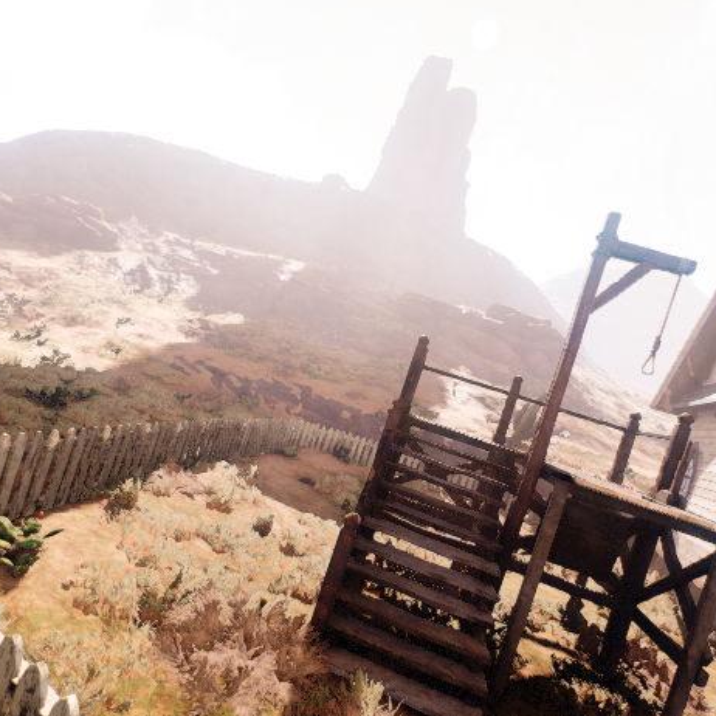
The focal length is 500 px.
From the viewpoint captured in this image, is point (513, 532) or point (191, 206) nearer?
point (513, 532)

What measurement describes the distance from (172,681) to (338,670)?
149 cm

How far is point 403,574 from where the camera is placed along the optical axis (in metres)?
7.53

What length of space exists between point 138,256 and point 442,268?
40.7m

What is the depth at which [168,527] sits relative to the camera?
633cm

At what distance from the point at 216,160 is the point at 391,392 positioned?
56997mm

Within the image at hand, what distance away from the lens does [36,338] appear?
847 inches

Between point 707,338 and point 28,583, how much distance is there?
1624 cm

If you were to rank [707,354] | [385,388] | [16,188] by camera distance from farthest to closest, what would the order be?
[16,188] → [385,388] → [707,354]

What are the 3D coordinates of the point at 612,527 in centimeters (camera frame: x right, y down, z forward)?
(318, 213, 620)

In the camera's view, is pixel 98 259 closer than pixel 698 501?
No

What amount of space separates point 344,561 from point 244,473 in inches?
258

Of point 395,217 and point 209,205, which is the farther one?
point 395,217

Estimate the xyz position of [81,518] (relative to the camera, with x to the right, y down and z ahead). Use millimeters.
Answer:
(-3428, 1985, 5966)

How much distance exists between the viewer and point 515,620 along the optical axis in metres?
5.11

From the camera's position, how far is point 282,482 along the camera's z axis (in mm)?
11019

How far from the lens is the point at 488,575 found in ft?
17.6

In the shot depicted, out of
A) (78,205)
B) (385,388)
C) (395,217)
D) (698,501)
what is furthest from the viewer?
(395,217)

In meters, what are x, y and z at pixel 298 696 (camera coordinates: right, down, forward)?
(-0.43, 2.42, 3.43)

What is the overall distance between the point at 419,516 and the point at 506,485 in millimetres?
1281

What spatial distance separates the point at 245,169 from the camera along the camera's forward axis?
2819 inches

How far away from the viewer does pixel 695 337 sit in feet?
46.6

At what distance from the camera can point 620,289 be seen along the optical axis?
237 inches
